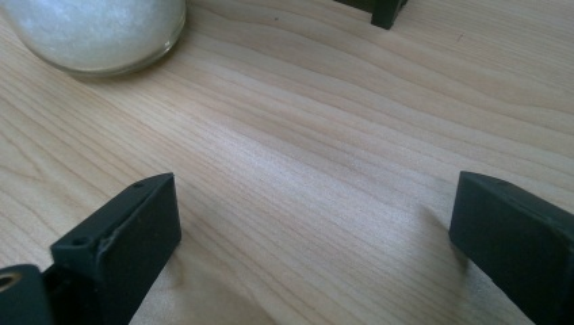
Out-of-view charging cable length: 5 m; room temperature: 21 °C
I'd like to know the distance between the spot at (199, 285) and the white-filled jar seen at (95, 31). 7.9 cm
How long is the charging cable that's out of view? 5 m
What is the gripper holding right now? The gripper isn't holding anything; its jaws are open with only bare tabletop between them.
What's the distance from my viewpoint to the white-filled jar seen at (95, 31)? 8.7 cm
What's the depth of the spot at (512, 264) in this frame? 5.3 cm
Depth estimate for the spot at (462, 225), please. 6.5 cm
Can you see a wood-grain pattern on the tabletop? Yes, the tabletop has a visible wood-grain pattern.
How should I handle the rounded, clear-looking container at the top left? Gently, keeping it upright
